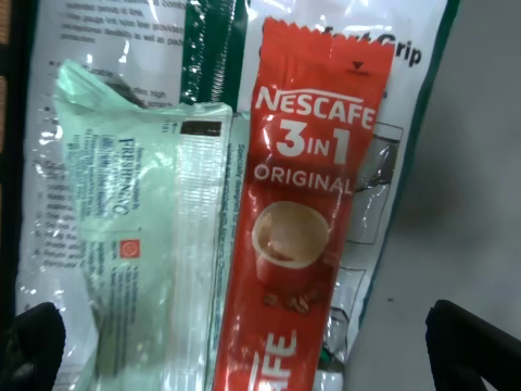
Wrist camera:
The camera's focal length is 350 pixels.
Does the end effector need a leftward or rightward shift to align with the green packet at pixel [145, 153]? Left
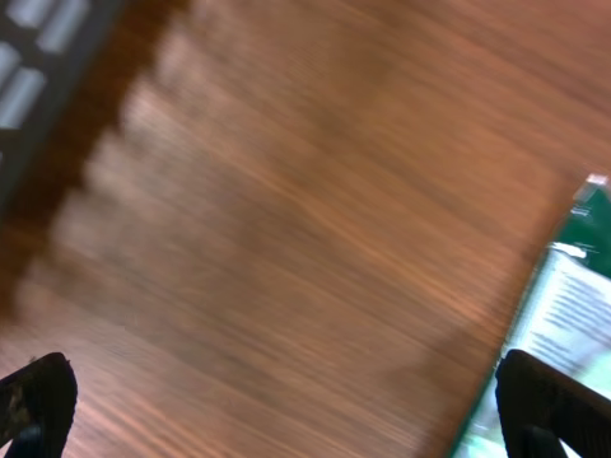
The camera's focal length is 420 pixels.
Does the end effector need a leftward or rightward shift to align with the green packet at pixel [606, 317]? Right
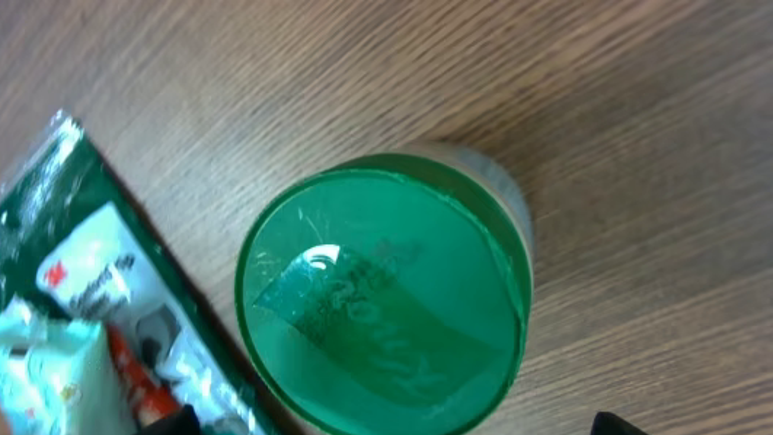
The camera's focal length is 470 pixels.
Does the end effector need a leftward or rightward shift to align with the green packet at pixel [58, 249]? Left
